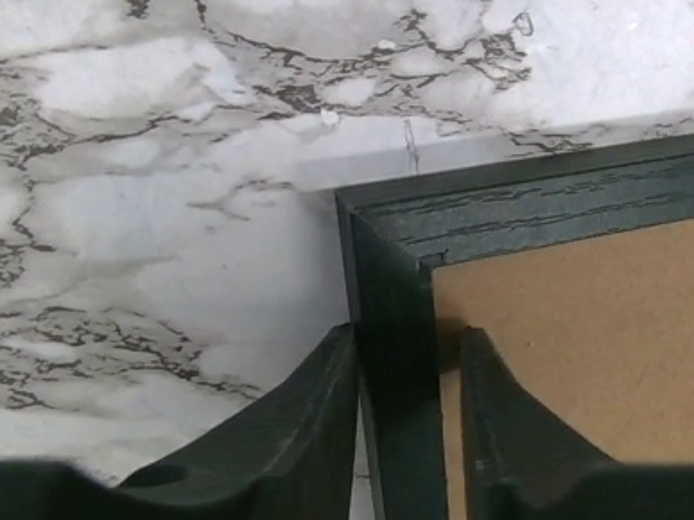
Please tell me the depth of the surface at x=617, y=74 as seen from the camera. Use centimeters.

14.7 centimeters

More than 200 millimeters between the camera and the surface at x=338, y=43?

no

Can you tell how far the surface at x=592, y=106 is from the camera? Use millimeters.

148 millimeters

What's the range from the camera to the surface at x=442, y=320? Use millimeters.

148 millimeters

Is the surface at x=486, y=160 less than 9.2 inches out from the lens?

yes

